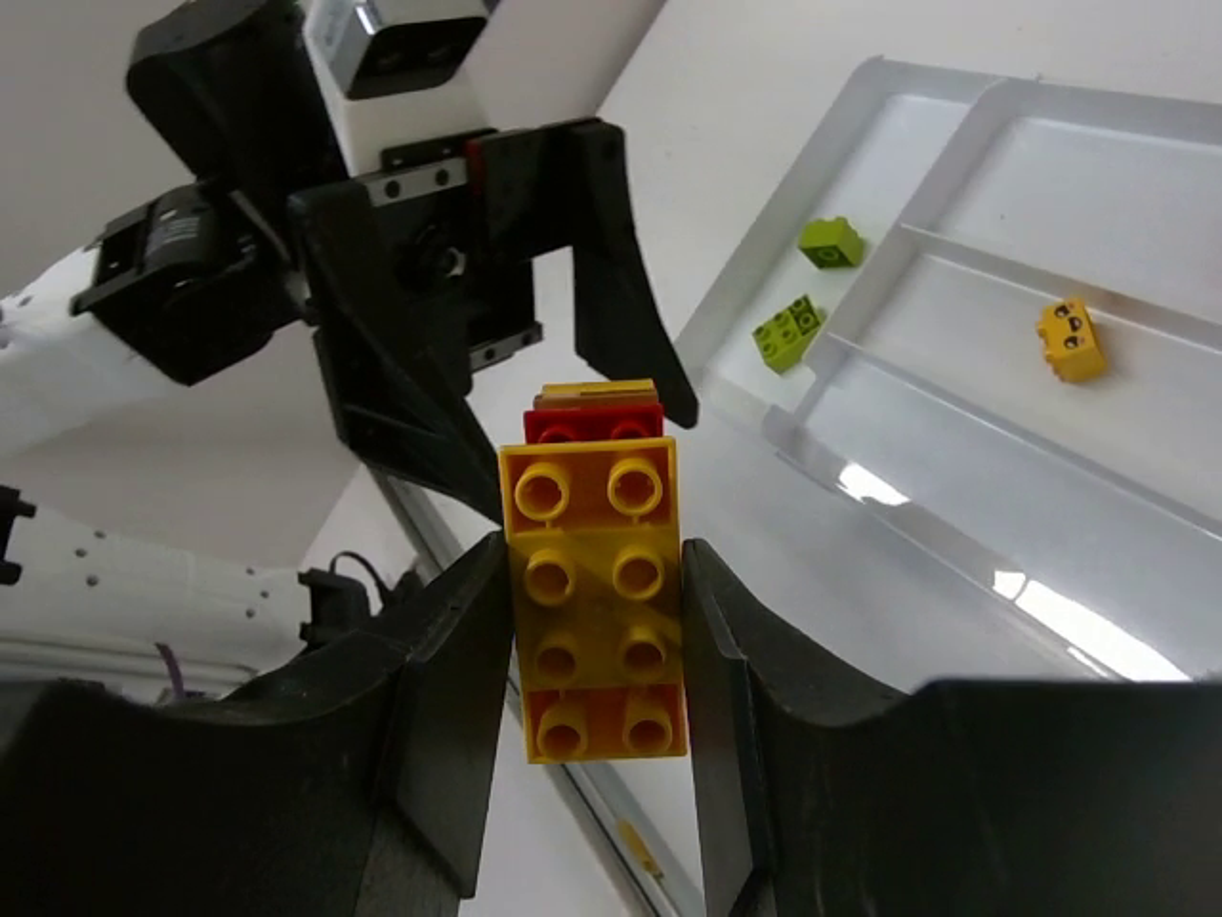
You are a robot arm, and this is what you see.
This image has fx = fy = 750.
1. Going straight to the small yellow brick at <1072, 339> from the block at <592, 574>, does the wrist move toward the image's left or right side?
Right.
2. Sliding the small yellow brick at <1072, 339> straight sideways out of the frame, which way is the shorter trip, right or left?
Right.
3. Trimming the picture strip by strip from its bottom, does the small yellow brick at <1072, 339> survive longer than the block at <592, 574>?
Yes.
